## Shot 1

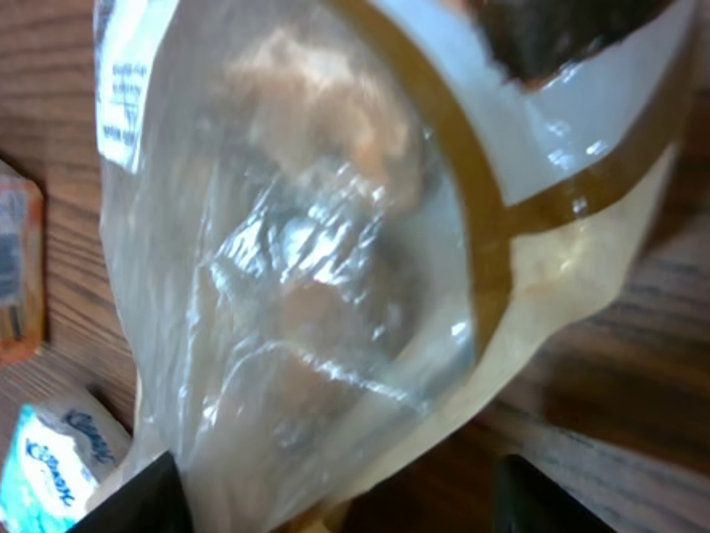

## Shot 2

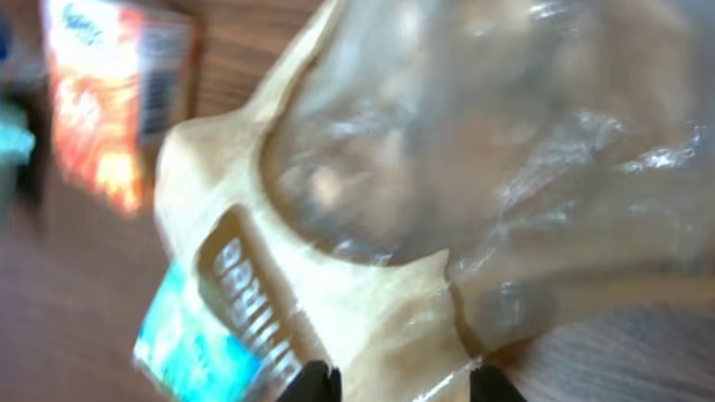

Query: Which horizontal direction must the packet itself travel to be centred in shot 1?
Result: Right.
